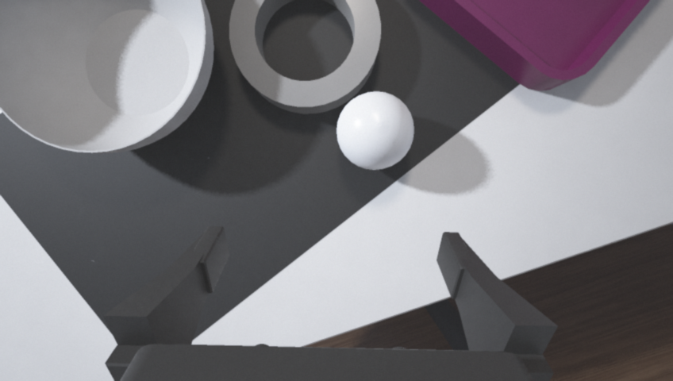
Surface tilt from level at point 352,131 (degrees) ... 39°
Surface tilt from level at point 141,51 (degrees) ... 0°
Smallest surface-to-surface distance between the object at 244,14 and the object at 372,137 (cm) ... 0.8 cm
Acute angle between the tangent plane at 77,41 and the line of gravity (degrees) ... 59°
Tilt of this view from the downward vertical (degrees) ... 2°
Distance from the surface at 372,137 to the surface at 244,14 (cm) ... 13.9 cm
